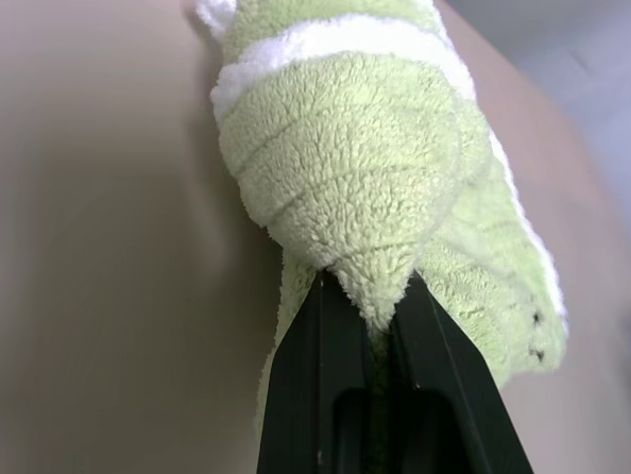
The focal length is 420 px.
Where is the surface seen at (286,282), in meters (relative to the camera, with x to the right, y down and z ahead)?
(-0.006, 0.010, 0.093)

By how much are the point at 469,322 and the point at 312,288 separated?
0.174 ft

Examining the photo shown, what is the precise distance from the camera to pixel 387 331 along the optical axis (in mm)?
70

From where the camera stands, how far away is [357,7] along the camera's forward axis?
0.353ft

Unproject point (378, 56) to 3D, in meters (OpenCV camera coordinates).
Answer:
(0.014, -0.040, 0.093)

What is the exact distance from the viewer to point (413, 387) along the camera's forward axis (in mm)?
61

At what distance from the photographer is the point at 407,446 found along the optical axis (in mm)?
64

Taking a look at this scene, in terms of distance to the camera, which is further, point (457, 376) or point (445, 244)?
point (445, 244)

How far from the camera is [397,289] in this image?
0.231ft

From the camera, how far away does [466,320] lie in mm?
107

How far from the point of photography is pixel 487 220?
0.521 feet

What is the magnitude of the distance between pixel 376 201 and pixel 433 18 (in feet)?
0.270

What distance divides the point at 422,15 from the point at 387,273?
85 millimetres

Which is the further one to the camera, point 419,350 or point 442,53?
point 442,53

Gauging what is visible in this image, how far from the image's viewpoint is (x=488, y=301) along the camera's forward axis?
0.113 meters

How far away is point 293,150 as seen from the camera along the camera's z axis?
84mm

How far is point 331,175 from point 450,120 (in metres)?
0.040

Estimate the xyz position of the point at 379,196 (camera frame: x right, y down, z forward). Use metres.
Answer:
(0.011, -0.007, 0.075)

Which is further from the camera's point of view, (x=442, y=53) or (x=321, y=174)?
(x=442, y=53)

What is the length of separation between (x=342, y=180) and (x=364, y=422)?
41mm
